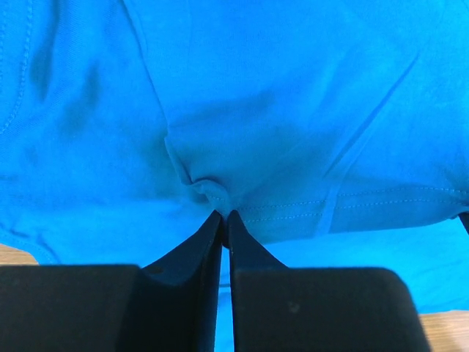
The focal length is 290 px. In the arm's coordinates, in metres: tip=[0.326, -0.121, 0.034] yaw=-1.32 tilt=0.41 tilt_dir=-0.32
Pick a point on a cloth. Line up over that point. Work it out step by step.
Cloth: at (311, 116)
Where the gripper would land: (219, 193)
Offset right in the image ≈ 0.053 m
Offset up in the image ≈ 0.040 m
Image right, in the arm's axes = (cos(yaw), sin(yaw)) = (cos(-1.32), sin(-1.32)) = (0.248, -0.969)
Image up, in the arm's axes = (-sin(yaw), cos(yaw)) = (0.969, 0.248)
Move = offset right × image right + offset up × image up = 0.053 × (0.248, -0.969) + 0.040 × (0.969, 0.248) = (0.052, -0.041) m
Target = tip + move = (0.326, -0.121) + (0.052, -0.041) = (0.378, -0.162) m
Distance to move = √(0.052² + (-0.041)²) = 0.066 m
Lined up already (within 0.02 m)? 0.066 ≥ 0.02, so no
